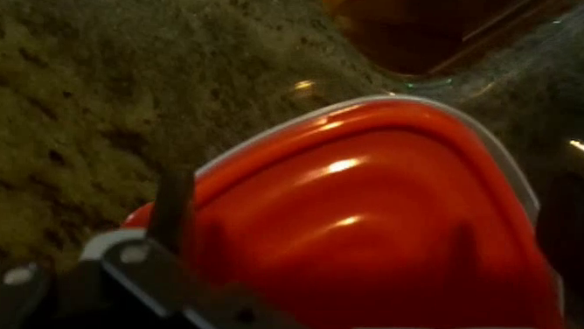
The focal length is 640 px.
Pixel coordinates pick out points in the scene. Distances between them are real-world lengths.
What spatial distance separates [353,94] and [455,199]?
0.318 feet

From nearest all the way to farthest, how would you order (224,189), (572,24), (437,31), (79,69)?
(224,189)
(79,69)
(572,24)
(437,31)

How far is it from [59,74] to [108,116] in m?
0.03

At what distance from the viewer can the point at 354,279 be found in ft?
0.84

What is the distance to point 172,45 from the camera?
31.5 cm

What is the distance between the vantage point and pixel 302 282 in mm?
254

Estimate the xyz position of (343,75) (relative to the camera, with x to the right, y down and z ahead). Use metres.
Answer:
(0.026, -0.045, 0.327)

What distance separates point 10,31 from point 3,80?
0.03 m

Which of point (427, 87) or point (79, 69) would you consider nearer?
point (79, 69)

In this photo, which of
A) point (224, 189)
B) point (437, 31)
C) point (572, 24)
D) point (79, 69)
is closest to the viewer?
point (224, 189)

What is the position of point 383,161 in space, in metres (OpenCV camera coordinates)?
(0.034, -0.001, 0.246)

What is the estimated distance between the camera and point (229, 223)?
247 millimetres

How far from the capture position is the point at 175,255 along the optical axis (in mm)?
124

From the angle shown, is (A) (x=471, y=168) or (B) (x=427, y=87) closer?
(A) (x=471, y=168)

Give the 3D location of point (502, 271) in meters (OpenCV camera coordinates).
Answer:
(0.081, 0.041, 0.259)

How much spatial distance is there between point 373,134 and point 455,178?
35 millimetres

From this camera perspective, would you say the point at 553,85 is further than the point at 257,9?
Yes

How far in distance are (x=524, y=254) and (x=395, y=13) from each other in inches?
21.88

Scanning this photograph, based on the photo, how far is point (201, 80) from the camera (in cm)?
32.1

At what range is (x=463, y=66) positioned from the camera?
0.35m

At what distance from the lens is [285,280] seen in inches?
9.98

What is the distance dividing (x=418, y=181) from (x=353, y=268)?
42 mm

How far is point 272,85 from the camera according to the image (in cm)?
32.4
